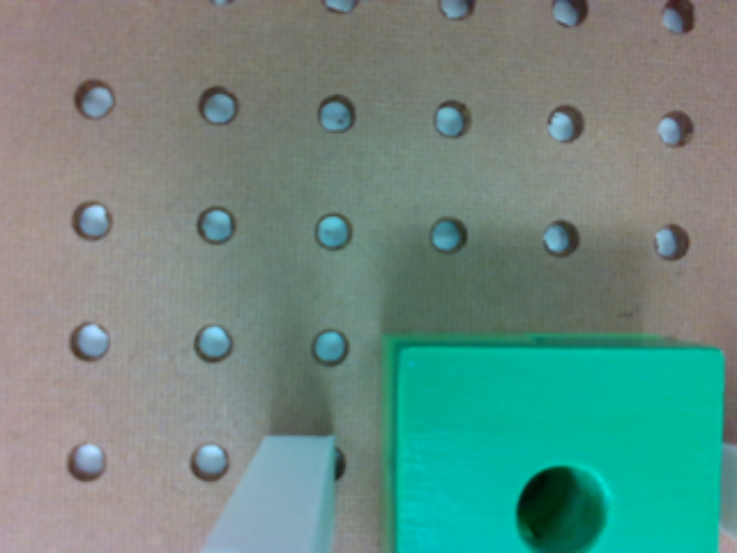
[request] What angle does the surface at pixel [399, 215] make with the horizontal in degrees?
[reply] 0
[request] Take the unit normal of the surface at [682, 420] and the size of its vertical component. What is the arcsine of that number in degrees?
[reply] 89
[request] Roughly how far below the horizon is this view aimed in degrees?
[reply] 85
